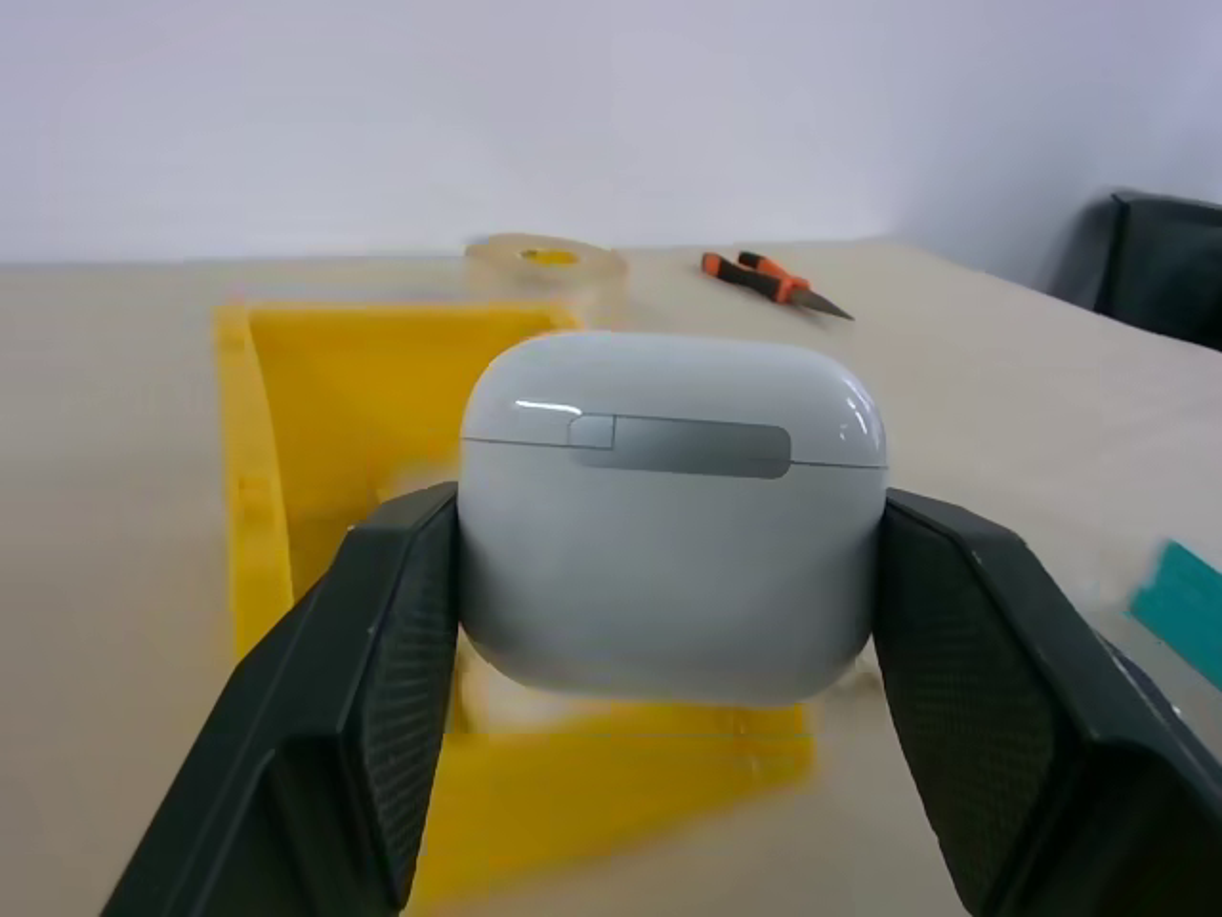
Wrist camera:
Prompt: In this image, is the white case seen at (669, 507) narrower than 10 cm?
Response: Yep

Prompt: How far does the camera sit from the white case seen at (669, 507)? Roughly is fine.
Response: 3 in

